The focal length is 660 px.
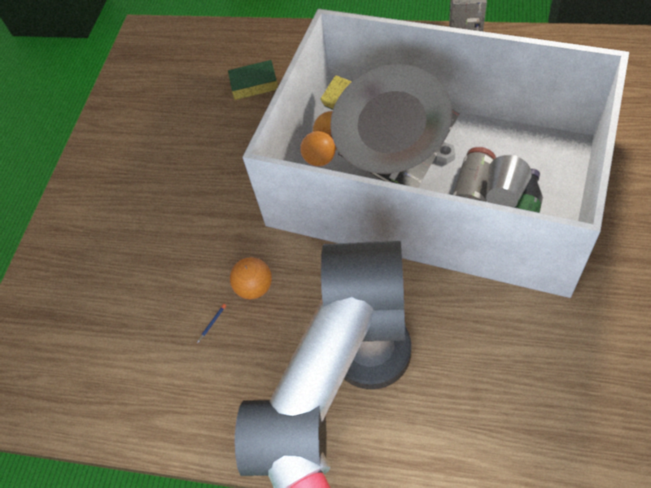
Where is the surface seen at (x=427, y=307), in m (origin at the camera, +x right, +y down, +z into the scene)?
(0.187, 0.117, 1.209)

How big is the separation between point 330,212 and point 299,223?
0.10 m

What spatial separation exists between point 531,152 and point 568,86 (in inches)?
5.88

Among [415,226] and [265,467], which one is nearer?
[265,467]

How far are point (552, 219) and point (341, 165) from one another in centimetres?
51.3

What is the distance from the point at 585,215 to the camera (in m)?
1.16

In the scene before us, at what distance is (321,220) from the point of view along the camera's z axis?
4.106 feet

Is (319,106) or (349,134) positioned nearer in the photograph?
(349,134)

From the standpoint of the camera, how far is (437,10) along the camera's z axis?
2678mm

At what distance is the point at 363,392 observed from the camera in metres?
1.14

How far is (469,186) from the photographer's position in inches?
49.53

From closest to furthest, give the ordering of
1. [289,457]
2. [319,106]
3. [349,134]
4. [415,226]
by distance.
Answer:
[289,457] → [415,226] → [349,134] → [319,106]

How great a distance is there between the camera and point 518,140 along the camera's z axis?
1.39 meters

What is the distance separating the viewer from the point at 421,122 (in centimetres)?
122.7

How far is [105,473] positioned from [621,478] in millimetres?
1362

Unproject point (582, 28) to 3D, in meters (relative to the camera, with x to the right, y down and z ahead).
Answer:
(0.602, -0.504, 1.544)

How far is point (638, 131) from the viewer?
4.490 feet

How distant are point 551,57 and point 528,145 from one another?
198 millimetres

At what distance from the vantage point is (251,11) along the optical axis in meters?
2.80

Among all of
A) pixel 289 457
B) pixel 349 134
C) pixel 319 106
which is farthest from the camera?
pixel 319 106

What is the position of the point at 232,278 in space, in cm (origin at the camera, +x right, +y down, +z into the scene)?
(-17.2, 6.4, 121.8)

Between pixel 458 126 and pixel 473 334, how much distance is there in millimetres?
487
